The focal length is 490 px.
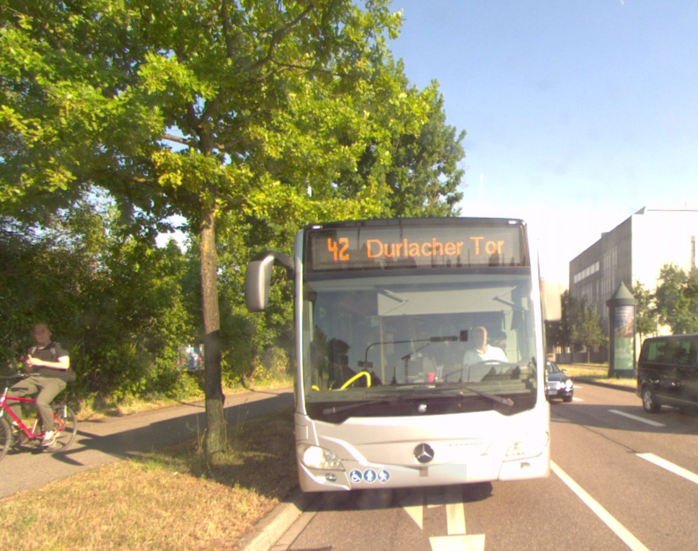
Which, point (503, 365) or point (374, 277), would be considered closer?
point (374, 277)

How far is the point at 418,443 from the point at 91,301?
10737 mm

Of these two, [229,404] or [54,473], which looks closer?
[54,473]

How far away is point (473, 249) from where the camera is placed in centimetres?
470

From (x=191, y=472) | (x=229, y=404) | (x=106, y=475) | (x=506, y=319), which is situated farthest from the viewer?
(x=229, y=404)

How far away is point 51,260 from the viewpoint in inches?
499

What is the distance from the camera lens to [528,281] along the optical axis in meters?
4.46

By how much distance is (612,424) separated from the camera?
9683 millimetres

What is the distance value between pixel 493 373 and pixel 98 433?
864 centimetres

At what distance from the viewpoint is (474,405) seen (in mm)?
4343

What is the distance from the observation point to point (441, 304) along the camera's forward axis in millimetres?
4832

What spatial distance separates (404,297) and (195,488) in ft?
11.4

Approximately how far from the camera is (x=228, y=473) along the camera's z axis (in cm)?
657

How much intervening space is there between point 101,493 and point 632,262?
79.1 m

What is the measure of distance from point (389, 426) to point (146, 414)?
11.0 meters

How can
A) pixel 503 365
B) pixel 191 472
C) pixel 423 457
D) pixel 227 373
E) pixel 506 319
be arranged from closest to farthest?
pixel 423 457
pixel 506 319
pixel 503 365
pixel 191 472
pixel 227 373

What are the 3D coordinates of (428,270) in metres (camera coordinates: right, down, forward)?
(0.79, -0.06, 4.78)

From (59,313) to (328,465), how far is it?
9.83m

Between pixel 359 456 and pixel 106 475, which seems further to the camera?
pixel 106 475

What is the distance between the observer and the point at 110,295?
43.3 feet

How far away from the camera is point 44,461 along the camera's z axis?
808 centimetres

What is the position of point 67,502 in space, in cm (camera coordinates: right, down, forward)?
(-294, 249, 593)

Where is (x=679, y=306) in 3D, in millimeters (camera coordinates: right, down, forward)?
(29910, 2130, 39063)
